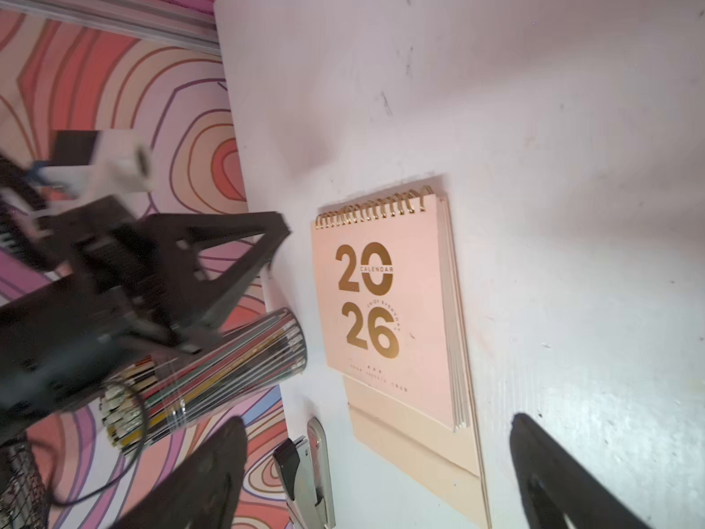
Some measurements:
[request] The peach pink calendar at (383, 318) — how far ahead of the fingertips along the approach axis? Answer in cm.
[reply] About 13.6 centimeters, forward only.
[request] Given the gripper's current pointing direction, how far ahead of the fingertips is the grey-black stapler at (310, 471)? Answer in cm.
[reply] I'd say 17.2 centimeters.
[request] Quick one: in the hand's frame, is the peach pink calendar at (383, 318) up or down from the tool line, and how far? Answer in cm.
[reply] The gripper should go 6.0 centimeters down.
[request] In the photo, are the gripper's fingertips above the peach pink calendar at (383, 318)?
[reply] No.
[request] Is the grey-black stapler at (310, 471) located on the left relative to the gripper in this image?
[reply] yes
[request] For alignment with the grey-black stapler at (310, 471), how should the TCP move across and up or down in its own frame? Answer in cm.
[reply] It's 9.5 centimeters left and 31.5 centimeters down.
